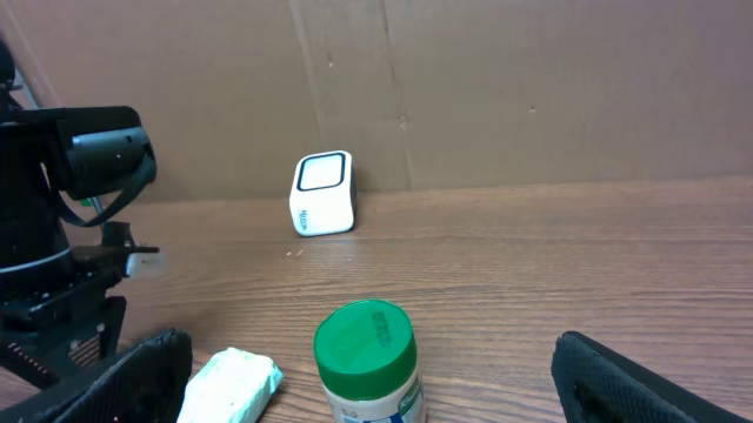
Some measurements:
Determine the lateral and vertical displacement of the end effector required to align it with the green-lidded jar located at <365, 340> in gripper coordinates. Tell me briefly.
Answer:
It's 6 mm to the left and 104 mm down.
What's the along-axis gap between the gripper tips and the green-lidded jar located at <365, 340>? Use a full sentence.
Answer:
The approach-axis offset between the TCP and the green-lidded jar located at <365, 340> is 113 mm.
